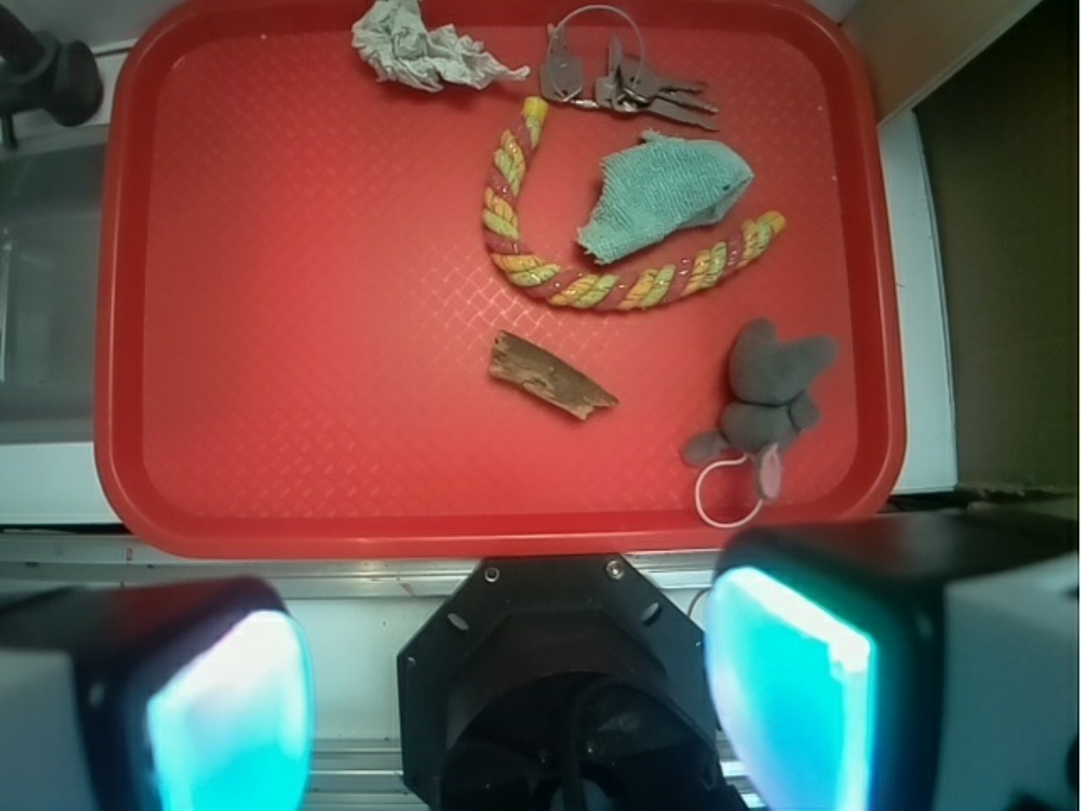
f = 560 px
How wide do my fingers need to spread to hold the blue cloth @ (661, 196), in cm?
4.5 centimetres.

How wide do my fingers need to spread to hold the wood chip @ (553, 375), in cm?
2.3 centimetres.

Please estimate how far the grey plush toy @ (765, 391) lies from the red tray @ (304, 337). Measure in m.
0.231 metres.

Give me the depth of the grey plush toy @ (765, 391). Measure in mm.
260 millimetres.

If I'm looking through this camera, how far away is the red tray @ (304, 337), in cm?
28.7 centimetres.

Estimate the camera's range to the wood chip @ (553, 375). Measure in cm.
27.6 centimetres.

